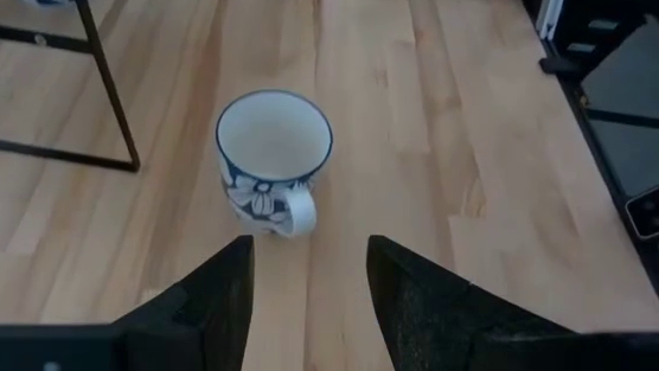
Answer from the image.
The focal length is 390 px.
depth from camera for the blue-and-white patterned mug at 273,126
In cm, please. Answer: 29.7 cm
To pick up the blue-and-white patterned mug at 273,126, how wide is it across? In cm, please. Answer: 7.1 cm
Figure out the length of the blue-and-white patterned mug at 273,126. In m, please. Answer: 0.107 m
